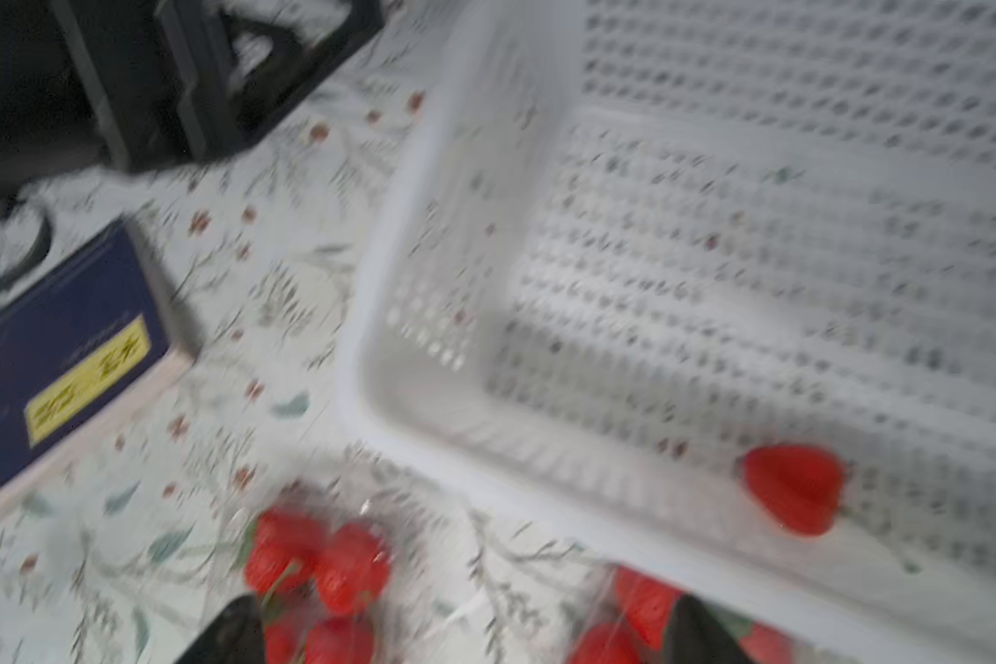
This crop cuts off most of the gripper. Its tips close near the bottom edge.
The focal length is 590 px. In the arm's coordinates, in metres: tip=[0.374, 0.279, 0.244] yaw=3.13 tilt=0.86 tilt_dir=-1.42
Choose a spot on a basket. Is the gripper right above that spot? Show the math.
Basket: at (428, 186)
Going straight down, the gripper lands at: (560, 576)
Offset right in the image ≈ -0.045 m
Offset up in the image ≈ 0.154 m
Image right, in the arm's axes = (cos(yaw), sin(yaw)) = (cos(3.13), sin(3.13)) = (-1.000, 0.012)
Image up, in the arm's axes = (-sin(yaw), cos(yaw)) = (-0.012, -1.000)
Move = offset right × image right + offset up × image up = -0.045 × (-1.000, 0.012) + 0.154 × (-0.012, -1.000) = (0.043, -0.155) m
Goal = tip + move = (0.374, 0.279) + (0.043, -0.155) = (0.417, 0.124) m
Distance to move = √(0.043² + (-0.155)²) = 0.161 m
Lined up (within 0.02 m)? 0.161 ≥ 0.02, so no
